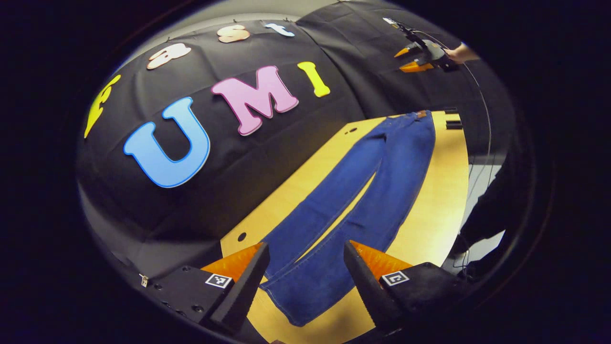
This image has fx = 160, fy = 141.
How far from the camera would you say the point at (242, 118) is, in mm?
About 568mm.
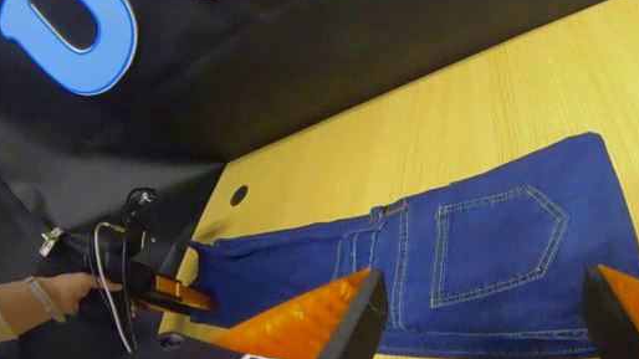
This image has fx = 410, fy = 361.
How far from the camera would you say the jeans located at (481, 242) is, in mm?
About 302mm.
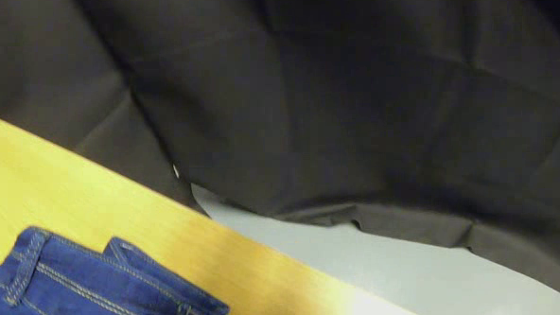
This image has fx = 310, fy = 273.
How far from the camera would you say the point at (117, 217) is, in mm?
About 160mm.
